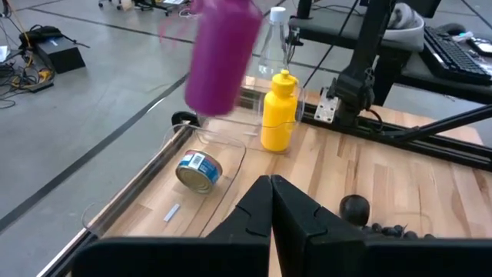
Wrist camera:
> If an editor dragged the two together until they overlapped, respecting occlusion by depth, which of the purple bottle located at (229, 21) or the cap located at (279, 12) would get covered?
the cap
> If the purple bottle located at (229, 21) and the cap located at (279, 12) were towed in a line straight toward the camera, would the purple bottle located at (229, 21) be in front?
yes
